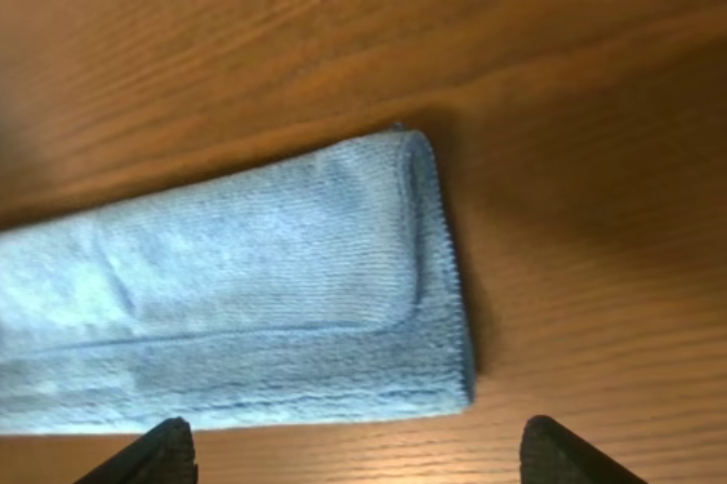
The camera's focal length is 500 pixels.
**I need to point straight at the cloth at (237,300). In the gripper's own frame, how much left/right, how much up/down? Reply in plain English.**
Go 0.049 m to the left and 0.028 m down.

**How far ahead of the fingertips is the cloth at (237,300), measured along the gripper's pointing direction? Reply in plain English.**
Roughly 0.119 m ahead of the tips.

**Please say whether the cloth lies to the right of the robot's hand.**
No.

